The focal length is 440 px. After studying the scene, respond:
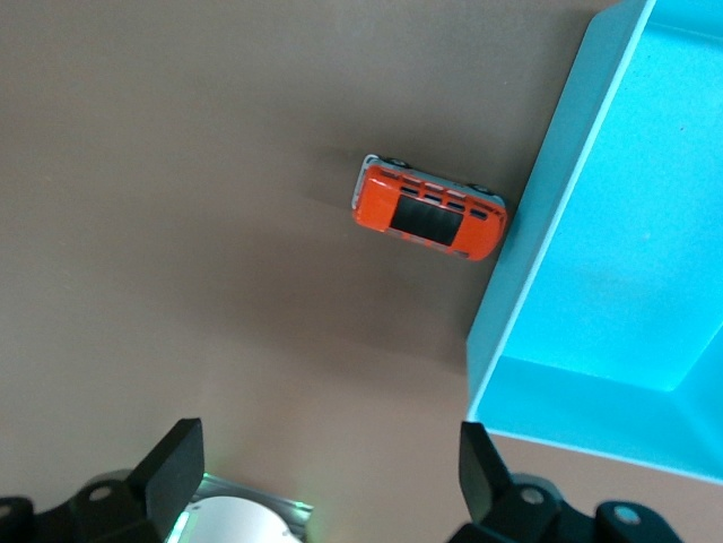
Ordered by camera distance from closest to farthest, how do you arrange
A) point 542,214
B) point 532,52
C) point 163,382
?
1. point 542,214
2. point 532,52
3. point 163,382

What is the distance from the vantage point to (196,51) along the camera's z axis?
34.0 centimetres

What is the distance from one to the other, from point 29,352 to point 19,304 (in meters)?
0.066

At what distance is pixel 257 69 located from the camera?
34.2cm

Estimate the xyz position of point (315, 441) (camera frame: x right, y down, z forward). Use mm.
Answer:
(-59, 203, 527)

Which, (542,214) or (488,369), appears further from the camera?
(488,369)

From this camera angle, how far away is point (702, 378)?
0.406 meters

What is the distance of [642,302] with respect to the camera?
39.8cm

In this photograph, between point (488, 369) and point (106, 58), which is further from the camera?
point (106, 58)

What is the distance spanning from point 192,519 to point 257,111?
506 mm

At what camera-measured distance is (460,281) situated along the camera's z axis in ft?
1.344

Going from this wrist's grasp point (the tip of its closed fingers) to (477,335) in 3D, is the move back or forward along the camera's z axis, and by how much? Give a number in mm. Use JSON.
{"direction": "forward", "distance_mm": 223}

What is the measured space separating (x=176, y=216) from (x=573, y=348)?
1.314ft

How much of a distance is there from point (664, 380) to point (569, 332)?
0.113 metres

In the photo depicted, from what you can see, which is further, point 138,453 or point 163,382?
point 138,453

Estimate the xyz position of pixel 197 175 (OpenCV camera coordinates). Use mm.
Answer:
(-148, -86, 386)

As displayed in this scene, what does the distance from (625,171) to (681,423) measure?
9.44 inches

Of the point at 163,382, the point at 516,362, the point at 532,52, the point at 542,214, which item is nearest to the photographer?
the point at 542,214

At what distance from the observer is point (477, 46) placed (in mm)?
321

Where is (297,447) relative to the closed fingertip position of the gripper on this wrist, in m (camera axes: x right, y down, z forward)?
(-0.071, 0.153, 0.371)

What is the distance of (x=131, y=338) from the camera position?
48.0 centimetres

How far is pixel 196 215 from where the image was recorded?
404mm

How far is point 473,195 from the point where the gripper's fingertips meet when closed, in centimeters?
23.1

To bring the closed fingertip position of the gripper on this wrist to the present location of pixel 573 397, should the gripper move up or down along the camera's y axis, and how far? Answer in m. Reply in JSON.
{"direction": "down", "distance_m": 0.055}

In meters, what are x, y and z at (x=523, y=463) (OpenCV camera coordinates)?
(0.188, 0.224, 0.513)

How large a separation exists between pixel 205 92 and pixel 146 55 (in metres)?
0.051

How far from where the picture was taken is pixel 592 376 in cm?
43.5
